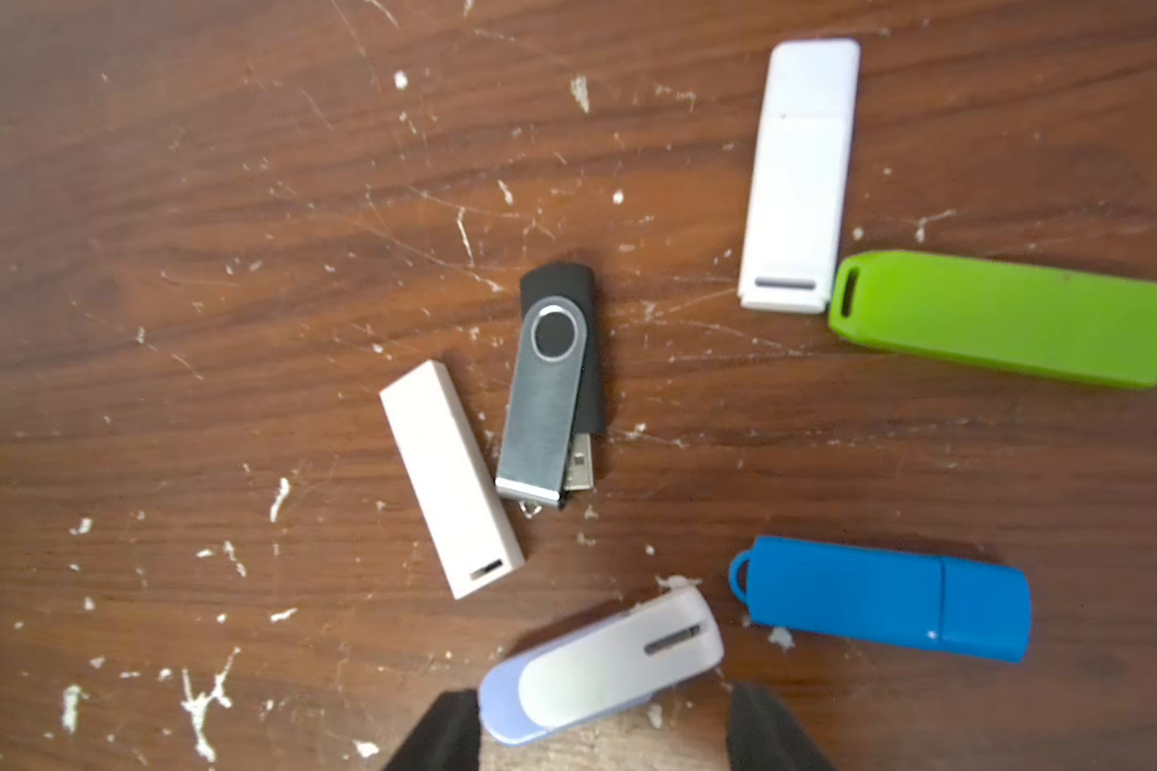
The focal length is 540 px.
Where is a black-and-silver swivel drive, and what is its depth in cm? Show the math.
Location: (548, 387)
Edge pixels: (543, 502), (574, 262)
Size in the image = √((574 - 543)² + (502 - 262)²) = 242 px
True size ≈ 5.7 cm
Distance = focal length × true size / size in the image = 540 × 5.7 / 242 = 12.7 cm
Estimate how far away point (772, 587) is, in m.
0.119
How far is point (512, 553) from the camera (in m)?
0.142
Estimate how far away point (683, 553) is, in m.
0.133
